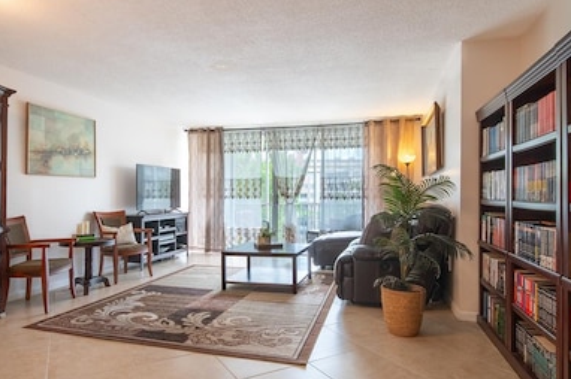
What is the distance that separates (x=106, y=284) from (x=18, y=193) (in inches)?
55.5

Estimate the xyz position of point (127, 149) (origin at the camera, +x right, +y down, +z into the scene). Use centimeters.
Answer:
(-256, -62, 573)

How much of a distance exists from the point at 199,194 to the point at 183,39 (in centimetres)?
439

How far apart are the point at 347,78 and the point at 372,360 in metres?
3.21

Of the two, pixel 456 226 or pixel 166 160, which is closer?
pixel 456 226

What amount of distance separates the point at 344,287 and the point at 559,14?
2.79 metres

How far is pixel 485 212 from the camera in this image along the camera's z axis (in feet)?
10.2

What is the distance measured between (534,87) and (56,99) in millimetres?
4909

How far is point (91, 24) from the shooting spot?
2909mm

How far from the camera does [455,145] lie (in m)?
3.58

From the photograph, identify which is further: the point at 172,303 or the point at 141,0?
the point at 172,303

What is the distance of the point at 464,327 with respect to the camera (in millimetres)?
3042

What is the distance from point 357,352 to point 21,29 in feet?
12.2

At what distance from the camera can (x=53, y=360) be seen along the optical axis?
234 cm

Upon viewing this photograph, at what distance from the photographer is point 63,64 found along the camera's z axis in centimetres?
380

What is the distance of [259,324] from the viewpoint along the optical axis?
9.92ft

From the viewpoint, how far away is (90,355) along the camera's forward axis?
2.42m

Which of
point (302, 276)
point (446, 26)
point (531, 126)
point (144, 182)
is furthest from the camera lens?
point (144, 182)

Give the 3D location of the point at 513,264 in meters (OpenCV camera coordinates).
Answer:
(1.47, 0.49, 2.38)

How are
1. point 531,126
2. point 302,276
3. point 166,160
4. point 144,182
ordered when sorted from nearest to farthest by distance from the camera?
1. point 531,126
2. point 302,276
3. point 144,182
4. point 166,160

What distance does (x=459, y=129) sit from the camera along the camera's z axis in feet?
11.0

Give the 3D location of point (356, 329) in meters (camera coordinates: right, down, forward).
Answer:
(0.58, 1.17, 2.98)
